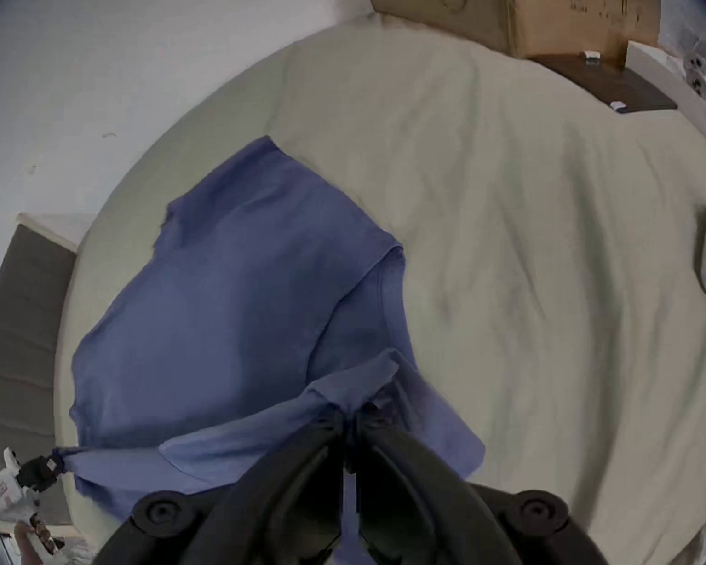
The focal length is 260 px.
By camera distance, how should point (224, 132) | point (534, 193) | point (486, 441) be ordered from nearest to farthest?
point (486, 441) < point (534, 193) < point (224, 132)

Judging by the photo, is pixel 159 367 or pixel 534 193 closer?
pixel 534 193

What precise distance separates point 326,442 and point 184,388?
211 millimetres

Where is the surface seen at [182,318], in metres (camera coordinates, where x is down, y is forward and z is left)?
(0.036, 0.235, 0.179)

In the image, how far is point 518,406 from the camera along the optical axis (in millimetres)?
116

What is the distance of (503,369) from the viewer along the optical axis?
0.127 meters

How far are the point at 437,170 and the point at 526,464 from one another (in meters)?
0.215

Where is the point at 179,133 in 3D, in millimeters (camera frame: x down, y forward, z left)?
(-407, 524, 456)

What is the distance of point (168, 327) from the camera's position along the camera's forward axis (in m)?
0.233

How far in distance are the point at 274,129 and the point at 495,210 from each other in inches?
11.63

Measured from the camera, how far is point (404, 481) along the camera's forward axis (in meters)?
0.055

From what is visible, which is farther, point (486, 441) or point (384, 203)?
point (384, 203)

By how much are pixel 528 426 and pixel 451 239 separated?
0.128 metres

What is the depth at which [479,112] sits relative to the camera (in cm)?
20.7

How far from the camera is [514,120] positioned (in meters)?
0.191

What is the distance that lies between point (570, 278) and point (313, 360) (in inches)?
7.59

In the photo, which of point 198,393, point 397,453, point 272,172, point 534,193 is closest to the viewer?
point 397,453

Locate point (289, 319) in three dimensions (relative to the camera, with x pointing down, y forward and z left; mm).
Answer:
(31, 212, 53)

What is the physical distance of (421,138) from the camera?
0.214 meters

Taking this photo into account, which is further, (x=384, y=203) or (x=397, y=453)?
(x=384, y=203)

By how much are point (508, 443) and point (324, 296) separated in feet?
0.549

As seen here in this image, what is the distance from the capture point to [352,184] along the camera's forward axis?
21.6cm

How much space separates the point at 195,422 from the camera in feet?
0.617
